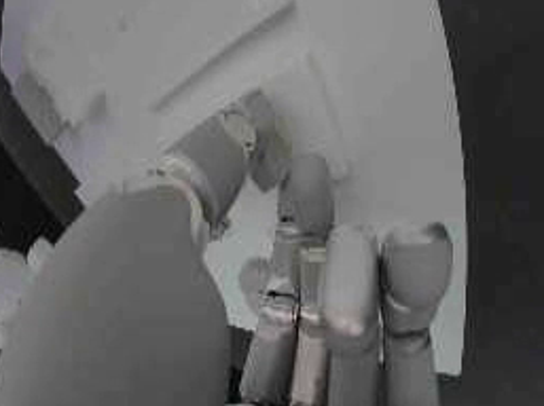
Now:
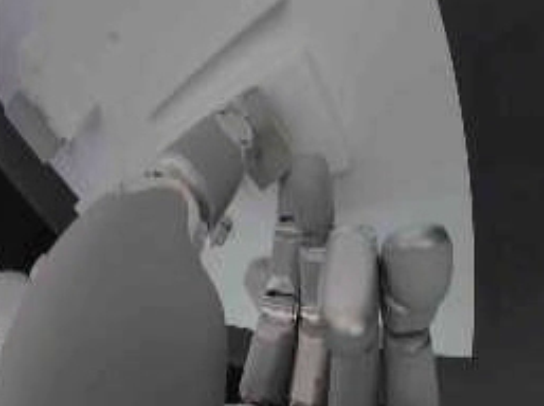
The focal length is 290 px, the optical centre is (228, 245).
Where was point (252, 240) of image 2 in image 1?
[254, 240]
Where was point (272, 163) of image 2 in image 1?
[273, 165]
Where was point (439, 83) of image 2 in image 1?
[439, 98]
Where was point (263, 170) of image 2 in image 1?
[265, 172]
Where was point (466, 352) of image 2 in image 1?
[455, 370]
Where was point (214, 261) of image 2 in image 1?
[216, 260]
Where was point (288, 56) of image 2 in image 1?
[293, 59]
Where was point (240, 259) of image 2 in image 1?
[239, 256]
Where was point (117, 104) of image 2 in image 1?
[123, 93]
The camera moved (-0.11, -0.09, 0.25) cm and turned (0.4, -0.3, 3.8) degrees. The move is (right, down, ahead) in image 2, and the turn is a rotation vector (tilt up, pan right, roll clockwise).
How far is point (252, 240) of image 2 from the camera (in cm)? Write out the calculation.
In image 1: (254, 240)
Lens distortion: small
Corrected for the turn = (254, 240) rotated by (-0.4, 0.3, -3.8) degrees = (255, 240)
Shift in x = 255 - 252 = 3 px, too small to triangulate
Depth by eye ≈ 20.4 cm
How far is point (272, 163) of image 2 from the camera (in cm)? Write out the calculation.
In image 1: (273, 165)
Lens distortion: too large to triangulate
Depth by eye ≈ 11.3 cm
